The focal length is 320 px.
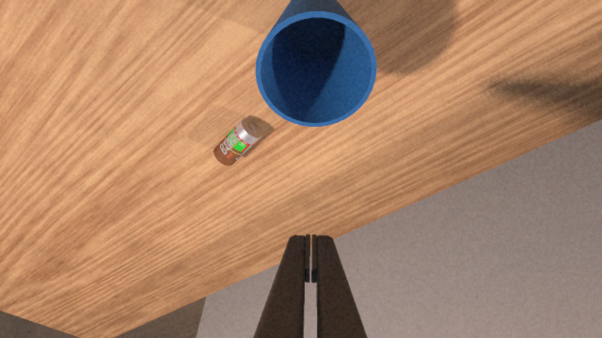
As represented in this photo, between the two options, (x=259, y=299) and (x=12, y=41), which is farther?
(x=259, y=299)

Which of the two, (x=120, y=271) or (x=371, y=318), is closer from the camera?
(x=120, y=271)

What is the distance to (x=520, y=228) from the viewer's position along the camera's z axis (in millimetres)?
550

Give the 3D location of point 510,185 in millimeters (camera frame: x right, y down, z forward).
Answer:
(402, 32, 609)

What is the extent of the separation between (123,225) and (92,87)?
0.702ft

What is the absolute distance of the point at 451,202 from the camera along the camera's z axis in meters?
0.67

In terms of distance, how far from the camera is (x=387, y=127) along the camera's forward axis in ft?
1.08

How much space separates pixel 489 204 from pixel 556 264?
151 mm

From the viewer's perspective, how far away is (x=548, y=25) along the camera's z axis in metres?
0.26

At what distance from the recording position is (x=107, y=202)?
0.41m

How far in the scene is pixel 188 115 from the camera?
1.061 ft

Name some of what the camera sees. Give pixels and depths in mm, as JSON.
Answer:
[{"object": "cup", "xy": [315, 64], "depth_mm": 257}, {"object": "battery", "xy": [237, 142], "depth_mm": 314}]

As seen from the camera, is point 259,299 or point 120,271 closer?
point 120,271

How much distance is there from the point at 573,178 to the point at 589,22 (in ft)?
1.29

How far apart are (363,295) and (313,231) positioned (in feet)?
1.00

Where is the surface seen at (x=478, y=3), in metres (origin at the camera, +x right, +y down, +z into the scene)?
(0.141, -0.132, 0.252)

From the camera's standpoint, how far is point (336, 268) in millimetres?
117

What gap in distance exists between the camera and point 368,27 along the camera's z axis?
265 millimetres
